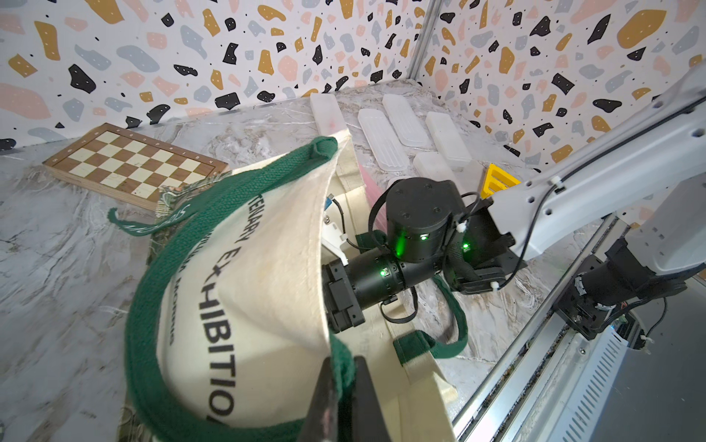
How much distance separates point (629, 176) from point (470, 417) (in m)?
0.311

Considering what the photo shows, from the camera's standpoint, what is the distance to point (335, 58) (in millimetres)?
712

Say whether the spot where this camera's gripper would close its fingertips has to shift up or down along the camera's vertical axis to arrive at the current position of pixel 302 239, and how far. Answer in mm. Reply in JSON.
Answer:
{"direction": "up", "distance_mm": 46}

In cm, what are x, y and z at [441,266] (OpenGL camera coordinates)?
(9.8, -3.6, -26.3)

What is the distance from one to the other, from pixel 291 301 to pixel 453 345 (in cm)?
34.0

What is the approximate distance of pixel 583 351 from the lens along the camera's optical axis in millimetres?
415

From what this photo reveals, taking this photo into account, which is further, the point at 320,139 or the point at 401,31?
the point at 401,31

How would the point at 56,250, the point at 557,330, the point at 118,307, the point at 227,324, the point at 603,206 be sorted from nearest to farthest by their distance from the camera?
1. the point at 227,324
2. the point at 603,206
3. the point at 118,307
4. the point at 56,250
5. the point at 557,330

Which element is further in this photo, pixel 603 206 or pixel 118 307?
pixel 118 307

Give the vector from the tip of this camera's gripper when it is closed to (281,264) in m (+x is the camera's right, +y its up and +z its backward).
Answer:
(-0.029, 0.036, -0.012)

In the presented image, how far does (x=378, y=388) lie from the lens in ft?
0.893

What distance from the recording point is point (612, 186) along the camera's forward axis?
0.665 ft

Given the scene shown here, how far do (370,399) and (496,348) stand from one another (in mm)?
406

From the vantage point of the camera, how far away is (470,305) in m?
0.420

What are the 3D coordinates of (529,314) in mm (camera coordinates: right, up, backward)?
(315, -137, -433)

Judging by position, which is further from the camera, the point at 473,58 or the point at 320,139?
the point at 473,58

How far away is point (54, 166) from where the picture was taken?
38.1 cm

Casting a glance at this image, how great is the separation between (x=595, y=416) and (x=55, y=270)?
2.549 feet

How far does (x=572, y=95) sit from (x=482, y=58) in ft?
0.861

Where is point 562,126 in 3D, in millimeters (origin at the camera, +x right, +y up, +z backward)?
(571, 261, -664)

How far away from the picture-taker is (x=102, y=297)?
32.2 cm

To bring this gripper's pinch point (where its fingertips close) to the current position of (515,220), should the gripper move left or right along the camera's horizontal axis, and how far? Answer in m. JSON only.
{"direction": "right", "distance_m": 0.163}

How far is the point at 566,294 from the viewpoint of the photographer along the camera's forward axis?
1.488 ft

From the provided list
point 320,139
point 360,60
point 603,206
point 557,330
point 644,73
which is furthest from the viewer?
point 360,60

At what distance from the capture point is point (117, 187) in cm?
38.3

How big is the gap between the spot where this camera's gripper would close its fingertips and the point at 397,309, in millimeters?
257

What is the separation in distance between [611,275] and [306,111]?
70.7cm
